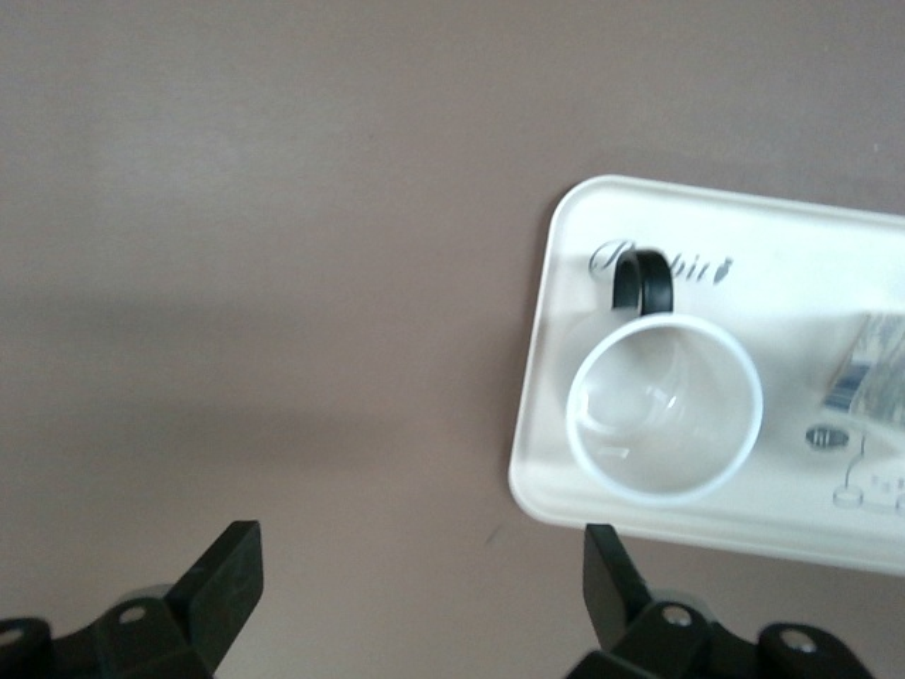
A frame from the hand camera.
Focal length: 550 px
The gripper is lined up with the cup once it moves 142 millimeters to the right and 9 millimeters up.
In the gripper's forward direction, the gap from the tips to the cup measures 183 millimeters.
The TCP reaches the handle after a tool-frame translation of 99 millimeters to the right, 82 millimeters up and 107 millimeters forward.
